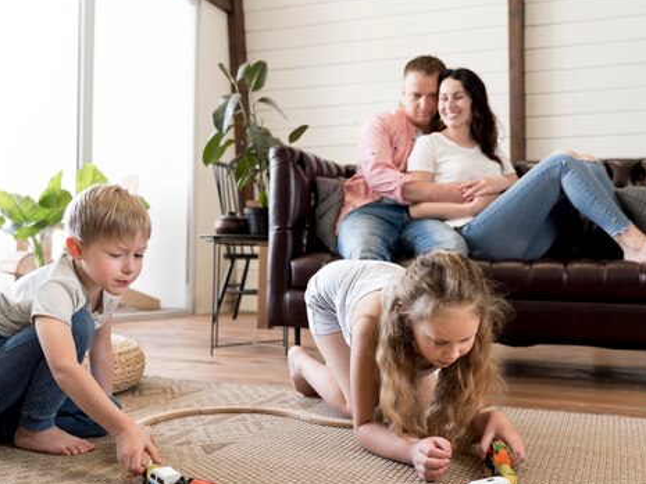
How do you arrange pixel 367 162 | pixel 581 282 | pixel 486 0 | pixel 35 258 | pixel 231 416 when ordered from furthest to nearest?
pixel 486 0, pixel 35 258, pixel 367 162, pixel 581 282, pixel 231 416

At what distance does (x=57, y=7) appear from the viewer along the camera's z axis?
12.9ft

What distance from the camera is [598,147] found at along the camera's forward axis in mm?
3927

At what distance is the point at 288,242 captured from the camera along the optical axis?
8.42 feet

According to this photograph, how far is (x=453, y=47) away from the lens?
4.26m

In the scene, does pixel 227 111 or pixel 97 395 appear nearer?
pixel 97 395

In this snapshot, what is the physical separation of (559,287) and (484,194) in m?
0.44

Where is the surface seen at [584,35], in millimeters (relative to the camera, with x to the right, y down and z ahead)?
(1432, -1134, 3927)

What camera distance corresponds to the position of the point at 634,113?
12.6ft

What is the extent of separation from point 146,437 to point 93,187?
463mm

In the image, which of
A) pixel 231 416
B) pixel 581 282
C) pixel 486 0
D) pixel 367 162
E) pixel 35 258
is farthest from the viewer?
pixel 486 0

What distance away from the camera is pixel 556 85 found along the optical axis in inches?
158

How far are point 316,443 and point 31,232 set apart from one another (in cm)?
229

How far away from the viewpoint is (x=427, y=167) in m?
2.57

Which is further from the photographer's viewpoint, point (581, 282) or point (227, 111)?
point (227, 111)

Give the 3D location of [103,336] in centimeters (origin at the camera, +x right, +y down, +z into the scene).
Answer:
(-46, 20, 152)

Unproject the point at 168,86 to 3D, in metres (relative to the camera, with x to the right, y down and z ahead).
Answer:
(-1.00, -1.01, 4.71)

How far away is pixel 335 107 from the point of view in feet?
15.2

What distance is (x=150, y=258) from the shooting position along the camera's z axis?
15.6 ft

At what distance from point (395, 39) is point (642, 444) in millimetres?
3411

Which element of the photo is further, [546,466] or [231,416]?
[231,416]

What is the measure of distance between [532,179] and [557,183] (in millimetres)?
85

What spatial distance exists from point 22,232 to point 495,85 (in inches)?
105
